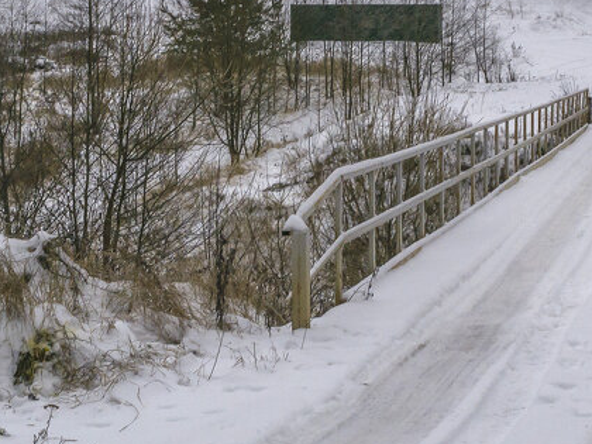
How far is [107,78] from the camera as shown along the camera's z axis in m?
12.6

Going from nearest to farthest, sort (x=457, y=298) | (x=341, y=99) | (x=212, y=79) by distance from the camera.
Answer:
(x=457, y=298)
(x=212, y=79)
(x=341, y=99)

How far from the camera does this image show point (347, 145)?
44.9ft

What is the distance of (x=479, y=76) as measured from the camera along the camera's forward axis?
133ft

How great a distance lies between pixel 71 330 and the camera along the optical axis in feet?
21.1

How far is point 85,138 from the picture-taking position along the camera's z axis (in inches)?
491

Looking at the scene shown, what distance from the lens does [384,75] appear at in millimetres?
29175

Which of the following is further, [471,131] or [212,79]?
[212,79]

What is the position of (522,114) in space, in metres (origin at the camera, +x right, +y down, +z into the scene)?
(4.22, -2.01, 17.94)

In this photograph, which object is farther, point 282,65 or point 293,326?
point 282,65

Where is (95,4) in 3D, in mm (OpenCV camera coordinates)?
(-2741, -2965, 13048)

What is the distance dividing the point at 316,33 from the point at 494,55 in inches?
499

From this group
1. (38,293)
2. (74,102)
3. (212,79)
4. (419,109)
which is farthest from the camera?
(212,79)

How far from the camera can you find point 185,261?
448 inches

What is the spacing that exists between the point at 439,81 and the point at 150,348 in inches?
1220

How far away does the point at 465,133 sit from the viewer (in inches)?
496

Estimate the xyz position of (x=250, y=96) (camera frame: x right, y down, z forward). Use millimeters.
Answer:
(-1193, -3291, 25170)

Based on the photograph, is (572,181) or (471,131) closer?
(471,131)

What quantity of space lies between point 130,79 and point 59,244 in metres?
4.61

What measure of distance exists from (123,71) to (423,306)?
608 cm

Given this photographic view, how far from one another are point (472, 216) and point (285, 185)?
6.20 m

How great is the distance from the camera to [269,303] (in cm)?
797

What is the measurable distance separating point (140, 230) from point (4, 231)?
173cm
